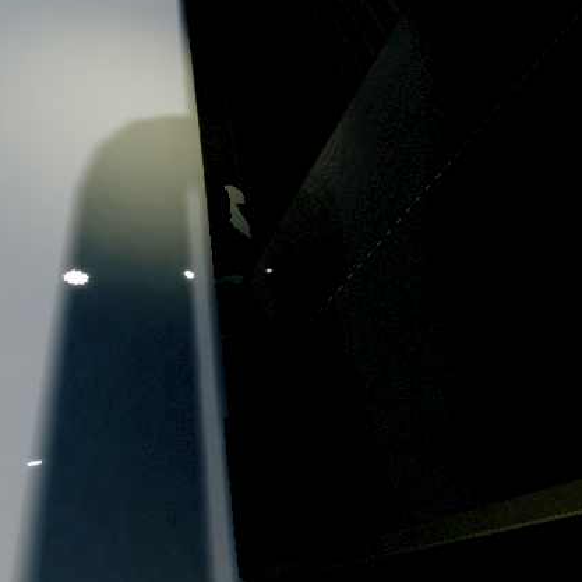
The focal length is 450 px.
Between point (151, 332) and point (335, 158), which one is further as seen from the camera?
point (151, 332)

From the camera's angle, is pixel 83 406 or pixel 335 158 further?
pixel 83 406

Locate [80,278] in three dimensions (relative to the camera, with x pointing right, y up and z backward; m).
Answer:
(-1.41, 0.09, -2.84)

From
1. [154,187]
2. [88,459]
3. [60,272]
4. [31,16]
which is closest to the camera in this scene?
[88,459]

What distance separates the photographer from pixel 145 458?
2.87m

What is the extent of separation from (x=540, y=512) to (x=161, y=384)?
98.3 inches

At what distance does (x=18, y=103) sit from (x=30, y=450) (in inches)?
133

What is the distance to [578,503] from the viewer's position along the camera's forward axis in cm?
113

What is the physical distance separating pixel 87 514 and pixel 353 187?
2.37 m

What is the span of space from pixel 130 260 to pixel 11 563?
214cm

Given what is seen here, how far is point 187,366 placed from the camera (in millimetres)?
3341

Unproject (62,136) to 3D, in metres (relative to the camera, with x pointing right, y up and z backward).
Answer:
(-2.27, 1.53, -4.06)

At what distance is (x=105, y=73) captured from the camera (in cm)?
490

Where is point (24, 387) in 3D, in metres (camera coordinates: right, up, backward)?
(-1.73, -0.62, -2.77)

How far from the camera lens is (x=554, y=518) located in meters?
1.29

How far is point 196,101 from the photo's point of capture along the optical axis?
18.2ft

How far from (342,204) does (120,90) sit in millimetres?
3803

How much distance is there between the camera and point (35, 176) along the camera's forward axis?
369cm

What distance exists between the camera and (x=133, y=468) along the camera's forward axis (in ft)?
9.21

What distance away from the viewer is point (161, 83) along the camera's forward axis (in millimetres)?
5232

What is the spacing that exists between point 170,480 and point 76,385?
874 mm

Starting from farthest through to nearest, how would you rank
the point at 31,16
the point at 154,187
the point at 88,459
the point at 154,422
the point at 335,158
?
the point at 31,16 > the point at 154,187 > the point at 154,422 > the point at 88,459 > the point at 335,158

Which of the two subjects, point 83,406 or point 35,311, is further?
point 35,311
